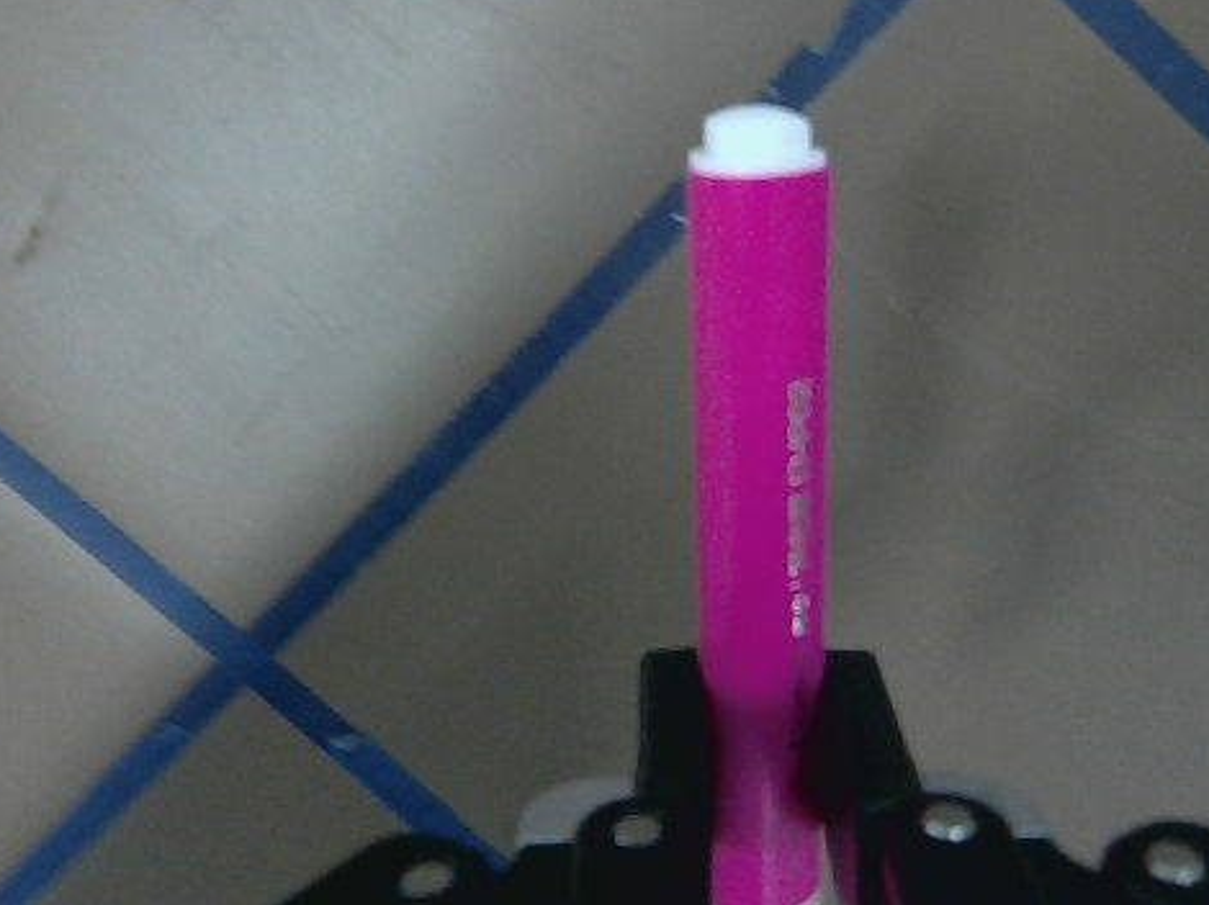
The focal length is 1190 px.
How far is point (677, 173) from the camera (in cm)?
25.8
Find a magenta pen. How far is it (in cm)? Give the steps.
Pixel: (757, 176)
Endpoints: (698, 507), (824, 507)
Span in the image = 824 − 698 = 126 px
Real span ≈ 1.5 cm
Distance from the camera = focal length × real span / span in the image = 1190 × 1.5 / 126 = 14.2 cm
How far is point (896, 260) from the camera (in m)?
0.26
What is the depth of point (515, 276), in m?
0.26
